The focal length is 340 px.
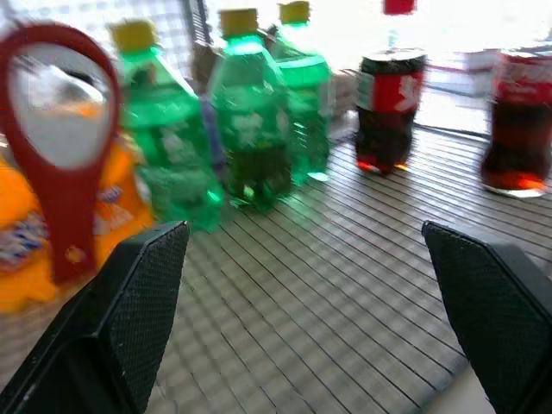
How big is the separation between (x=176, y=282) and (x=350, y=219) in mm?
209

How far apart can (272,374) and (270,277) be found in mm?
71

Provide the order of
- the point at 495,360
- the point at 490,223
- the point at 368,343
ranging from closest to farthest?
the point at 495,360 → the point at 368,343 → the point at 490,223

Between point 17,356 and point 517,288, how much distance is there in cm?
24.1

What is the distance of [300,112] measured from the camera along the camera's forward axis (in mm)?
313

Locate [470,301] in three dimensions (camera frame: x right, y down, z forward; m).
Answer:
(0.046, 0.022, 0.079)

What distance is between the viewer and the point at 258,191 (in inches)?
12.04

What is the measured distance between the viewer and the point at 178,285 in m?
0.09

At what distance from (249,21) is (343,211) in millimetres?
166

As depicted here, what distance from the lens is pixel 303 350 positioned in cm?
17.8

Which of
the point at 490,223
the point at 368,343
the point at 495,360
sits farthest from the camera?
the point at 490,223

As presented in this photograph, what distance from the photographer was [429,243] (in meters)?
0.10

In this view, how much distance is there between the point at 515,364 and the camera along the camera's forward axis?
0.214 feet

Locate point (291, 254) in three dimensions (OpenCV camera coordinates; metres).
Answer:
(0.011, 0.035, 0.248)

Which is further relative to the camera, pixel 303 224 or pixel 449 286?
pixel 303 224

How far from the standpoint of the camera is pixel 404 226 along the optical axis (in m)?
0.26

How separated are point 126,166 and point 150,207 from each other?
40 mm

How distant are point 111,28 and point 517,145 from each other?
1.074 ft

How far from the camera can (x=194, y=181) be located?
0.873 ft

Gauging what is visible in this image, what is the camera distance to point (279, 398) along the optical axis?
0.16 metres

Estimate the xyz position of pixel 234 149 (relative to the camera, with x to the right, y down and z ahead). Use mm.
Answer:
(-35, -48, 284)

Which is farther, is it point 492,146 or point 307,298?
point 492,146

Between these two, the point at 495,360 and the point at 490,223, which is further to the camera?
the point at 490,223
